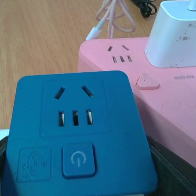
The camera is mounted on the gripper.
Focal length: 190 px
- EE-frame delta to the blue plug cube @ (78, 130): right 0.0 centimetres / up 1.8 centimetres / back 0.8 centimetres
